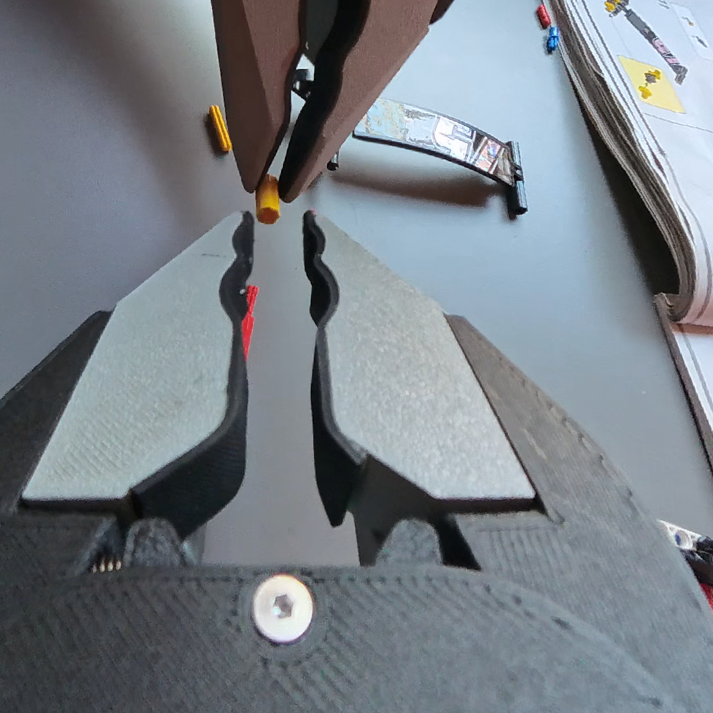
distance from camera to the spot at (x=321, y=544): 179 mm.
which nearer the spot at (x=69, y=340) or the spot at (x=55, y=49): The spot at (x=69, y=340).
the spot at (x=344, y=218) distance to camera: 214 mm.
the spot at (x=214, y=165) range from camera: 198 mm.
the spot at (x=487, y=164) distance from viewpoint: 228 mm.
